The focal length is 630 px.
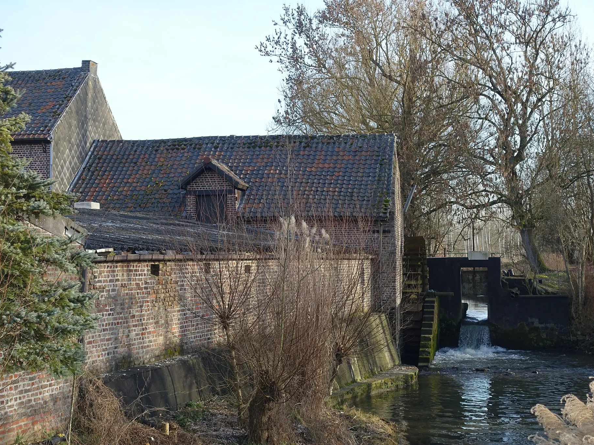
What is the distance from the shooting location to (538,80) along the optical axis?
24499 millimetres

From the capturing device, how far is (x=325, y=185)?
61.2 ft

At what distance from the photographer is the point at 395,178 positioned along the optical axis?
19250mm

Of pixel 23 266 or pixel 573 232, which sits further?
pixel 573 232

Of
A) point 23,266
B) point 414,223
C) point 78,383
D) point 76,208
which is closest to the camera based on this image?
point 23,266

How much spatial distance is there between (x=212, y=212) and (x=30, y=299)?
12.4 metres

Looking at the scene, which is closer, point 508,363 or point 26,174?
point 26,174

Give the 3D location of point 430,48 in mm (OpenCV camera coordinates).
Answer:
(5169, -6772, 24669)

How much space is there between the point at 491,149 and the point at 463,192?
6.23ft

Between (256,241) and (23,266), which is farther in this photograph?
(256,241)

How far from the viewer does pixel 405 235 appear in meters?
24.5

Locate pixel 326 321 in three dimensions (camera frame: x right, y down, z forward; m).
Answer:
(0.41, 1.37, 8.75)

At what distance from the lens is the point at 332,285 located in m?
9.29

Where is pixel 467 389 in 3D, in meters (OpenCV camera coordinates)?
(4.20, 4.10, 15.67)

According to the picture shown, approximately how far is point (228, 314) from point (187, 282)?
1727 mm

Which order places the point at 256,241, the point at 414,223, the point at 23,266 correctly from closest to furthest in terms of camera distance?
the point at 23,266 < the point at 256,241 < the point at 414,223

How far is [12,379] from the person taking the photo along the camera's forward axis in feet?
21.2

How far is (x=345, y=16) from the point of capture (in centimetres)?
2529

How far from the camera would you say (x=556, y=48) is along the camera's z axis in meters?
24.4

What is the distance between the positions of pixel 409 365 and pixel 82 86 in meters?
13.4

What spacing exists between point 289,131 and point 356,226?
11.6m

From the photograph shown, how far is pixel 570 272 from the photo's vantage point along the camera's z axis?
2298 centimetres

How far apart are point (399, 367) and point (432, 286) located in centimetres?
852
